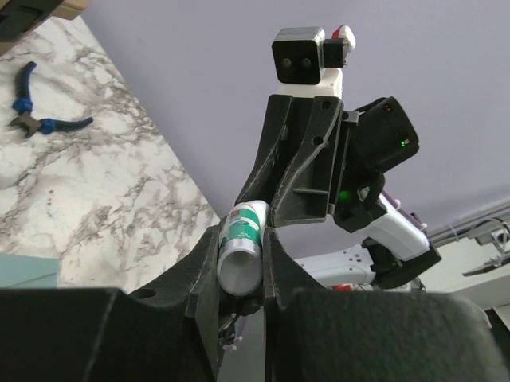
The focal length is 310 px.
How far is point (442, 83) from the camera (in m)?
0.664
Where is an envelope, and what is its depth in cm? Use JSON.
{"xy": [23, 271], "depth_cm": 35.1}
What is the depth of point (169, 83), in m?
0.755
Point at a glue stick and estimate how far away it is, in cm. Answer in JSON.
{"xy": [241, 255], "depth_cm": 10.6}
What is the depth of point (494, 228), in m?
0.720
